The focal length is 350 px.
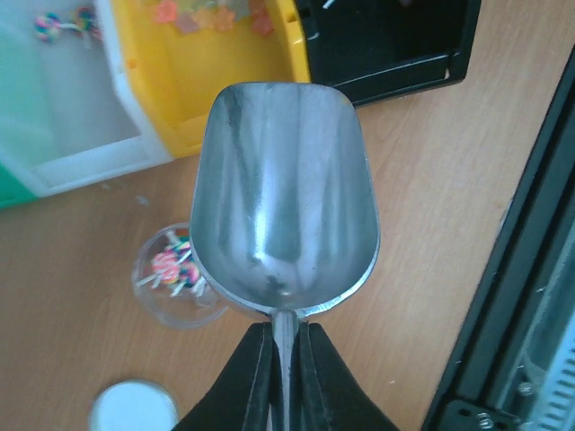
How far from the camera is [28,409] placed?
34.7 centimetres

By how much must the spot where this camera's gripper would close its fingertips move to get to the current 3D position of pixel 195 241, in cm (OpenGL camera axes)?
(-2.7, 2.7, -0.8)

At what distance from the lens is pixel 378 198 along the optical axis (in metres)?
0.32

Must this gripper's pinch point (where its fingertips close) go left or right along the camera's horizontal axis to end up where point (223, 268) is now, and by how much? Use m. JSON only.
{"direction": "left", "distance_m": 0.019}

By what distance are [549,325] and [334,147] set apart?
0.32m

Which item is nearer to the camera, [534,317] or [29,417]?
[534,317]

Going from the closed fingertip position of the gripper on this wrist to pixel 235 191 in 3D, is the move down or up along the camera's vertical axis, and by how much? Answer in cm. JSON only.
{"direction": "up", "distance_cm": 4.3}

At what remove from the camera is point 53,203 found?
1.100 feet

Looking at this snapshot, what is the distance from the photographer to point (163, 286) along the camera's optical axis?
13.16 inches

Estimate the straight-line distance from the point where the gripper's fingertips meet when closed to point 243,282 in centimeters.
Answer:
2.1

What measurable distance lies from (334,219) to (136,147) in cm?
21.7

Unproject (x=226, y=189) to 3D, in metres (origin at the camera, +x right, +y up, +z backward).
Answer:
(-0.019, 0.009, -0.117)

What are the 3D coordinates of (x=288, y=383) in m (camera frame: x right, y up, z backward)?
(0.001, -0.036, -0.076)

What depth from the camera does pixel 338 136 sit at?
129 mm

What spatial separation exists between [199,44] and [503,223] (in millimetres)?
322

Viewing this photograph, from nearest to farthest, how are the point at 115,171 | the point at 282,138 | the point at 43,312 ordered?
the point at 282,138 < the point at 115,171 < the point at 43,312

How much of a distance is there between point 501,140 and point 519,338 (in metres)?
0.18

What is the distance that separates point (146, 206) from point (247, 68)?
159mm

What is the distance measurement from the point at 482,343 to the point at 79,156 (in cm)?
38.7

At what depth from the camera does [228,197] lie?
11.5 cm

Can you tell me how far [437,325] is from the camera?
32.4cm

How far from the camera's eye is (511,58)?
31.1 cm

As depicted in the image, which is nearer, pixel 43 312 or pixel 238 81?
pixel 238 81

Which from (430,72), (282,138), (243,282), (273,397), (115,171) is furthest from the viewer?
(115,171)

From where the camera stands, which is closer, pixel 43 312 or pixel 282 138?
pixel 282 138

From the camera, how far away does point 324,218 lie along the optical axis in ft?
0.38

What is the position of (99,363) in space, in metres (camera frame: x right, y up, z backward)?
(-0.181, -0.143, -0.341)
